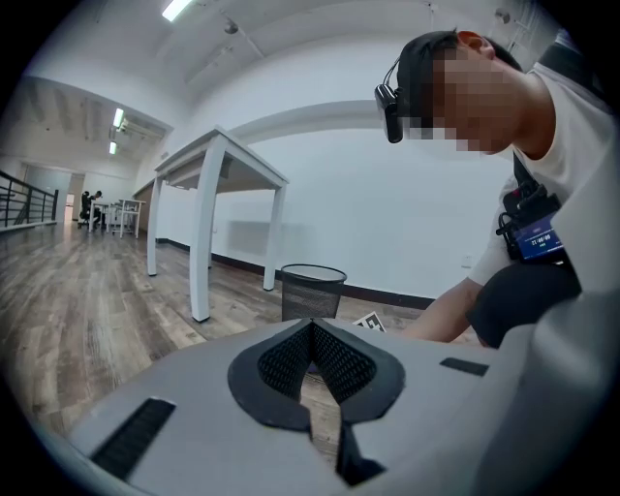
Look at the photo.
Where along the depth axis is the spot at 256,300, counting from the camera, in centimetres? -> 78.4 centimetres
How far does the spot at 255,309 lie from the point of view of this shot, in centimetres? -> 68.3 centimetres
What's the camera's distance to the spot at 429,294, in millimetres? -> 828 millimetres
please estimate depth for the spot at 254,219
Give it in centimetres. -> 132.0 centimetres
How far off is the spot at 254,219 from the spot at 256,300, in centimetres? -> 81.6 centimetres
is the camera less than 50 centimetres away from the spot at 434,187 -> nope
